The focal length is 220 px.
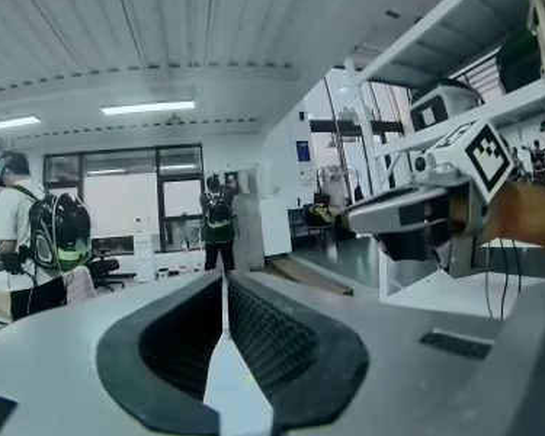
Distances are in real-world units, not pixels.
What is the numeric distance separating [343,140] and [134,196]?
519.9cm

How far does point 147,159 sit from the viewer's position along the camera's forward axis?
386.3 cm

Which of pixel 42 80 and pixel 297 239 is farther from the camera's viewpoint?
pixel 297 239

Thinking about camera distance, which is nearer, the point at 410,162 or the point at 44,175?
the point at 44,175

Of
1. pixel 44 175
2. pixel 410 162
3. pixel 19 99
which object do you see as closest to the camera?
pixel 19 99

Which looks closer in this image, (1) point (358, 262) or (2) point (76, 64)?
(2) point (76, 64)

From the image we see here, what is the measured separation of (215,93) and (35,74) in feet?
8.131

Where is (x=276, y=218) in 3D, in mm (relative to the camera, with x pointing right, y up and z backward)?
(81, -15, -4034)

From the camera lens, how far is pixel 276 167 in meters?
4.540

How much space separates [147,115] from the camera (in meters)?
3.048

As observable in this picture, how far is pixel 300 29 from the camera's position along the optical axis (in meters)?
1.755

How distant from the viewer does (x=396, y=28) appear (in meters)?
4.105

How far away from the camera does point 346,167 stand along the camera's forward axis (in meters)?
5.294

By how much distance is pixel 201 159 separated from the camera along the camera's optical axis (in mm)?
4175

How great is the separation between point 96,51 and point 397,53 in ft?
8.429

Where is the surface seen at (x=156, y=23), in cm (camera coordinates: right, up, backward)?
(-96.8, 170.8, -126.7)

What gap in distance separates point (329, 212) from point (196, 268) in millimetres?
2661

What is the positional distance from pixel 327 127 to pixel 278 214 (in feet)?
9.297

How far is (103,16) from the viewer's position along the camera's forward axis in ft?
3.165

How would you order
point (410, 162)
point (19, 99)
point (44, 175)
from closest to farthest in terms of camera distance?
point (19, 99) → point (44, 175) → point (410, 162)

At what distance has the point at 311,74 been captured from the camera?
2.335 meters

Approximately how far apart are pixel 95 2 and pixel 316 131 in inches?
197.35

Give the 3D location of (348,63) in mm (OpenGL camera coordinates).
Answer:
(502, 892, -1118)
